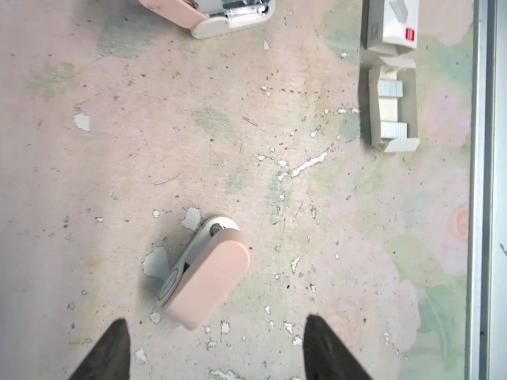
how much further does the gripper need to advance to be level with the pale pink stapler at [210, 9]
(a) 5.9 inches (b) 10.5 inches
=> a
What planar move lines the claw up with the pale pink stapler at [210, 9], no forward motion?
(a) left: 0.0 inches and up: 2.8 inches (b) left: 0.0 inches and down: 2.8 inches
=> a
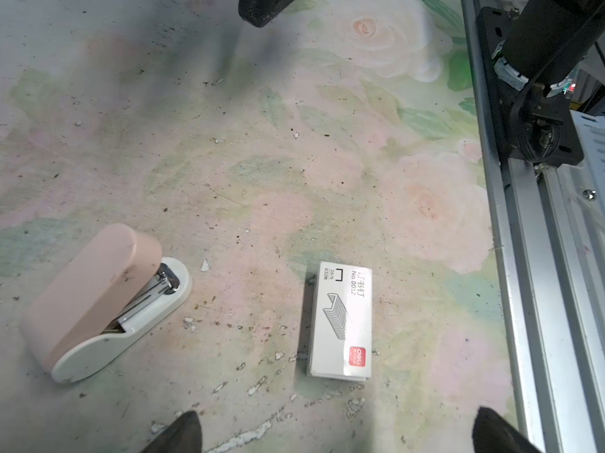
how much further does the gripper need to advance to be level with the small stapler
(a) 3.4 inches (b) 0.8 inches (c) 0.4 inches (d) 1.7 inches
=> d
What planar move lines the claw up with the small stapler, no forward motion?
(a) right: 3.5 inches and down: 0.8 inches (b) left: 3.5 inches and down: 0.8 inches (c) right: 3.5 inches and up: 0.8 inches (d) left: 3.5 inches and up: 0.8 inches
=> d
